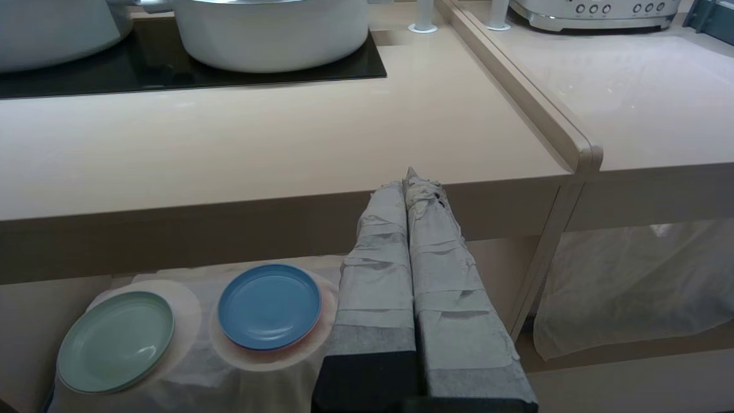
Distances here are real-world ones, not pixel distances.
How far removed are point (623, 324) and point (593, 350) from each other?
8.5 cm

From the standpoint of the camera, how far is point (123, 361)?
693 mm

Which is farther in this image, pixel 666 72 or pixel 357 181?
pixel 666 72

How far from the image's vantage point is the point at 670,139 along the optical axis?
18.94 inches

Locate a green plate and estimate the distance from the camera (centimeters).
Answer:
(116, 340), 72.4 centimeters

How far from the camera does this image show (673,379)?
852 mm

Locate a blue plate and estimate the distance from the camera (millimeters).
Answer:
(270,306), 776 millimeters

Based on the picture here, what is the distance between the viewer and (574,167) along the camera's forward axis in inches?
16.83

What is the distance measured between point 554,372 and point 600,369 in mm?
98

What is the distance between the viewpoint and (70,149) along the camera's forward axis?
0.47 m

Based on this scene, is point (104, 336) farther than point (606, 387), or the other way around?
point (606, 387)

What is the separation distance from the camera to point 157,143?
478mm

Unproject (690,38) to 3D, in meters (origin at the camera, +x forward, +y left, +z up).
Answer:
(0.743, -0.597, 0.310)

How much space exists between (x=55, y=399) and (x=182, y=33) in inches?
25.24

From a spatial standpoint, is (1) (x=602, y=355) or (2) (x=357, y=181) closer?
(2) (x=357, y=181)

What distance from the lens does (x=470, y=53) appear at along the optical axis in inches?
26.84

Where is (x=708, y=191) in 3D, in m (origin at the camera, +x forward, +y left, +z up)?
(0.472, -0.404, 0.018)

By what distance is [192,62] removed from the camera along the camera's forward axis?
0.65 metres

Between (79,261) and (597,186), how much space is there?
564 mm
